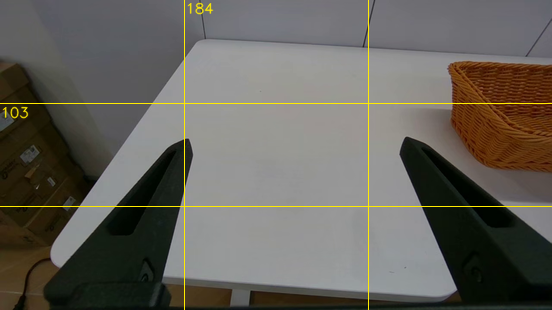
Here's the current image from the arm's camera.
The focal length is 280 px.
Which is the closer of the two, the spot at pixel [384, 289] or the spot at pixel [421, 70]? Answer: spot at pixel [384, 289]
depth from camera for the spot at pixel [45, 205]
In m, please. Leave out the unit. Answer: 0.961
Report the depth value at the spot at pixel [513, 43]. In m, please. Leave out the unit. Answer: 0.669
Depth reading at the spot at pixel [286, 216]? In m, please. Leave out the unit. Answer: 0.323
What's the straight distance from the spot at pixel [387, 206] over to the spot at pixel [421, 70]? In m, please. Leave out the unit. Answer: 0.416
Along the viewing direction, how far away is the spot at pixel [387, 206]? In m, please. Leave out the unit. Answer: 0.341
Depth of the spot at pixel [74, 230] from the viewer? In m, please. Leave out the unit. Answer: 0.295
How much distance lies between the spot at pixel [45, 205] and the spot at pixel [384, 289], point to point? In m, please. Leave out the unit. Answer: 1.153
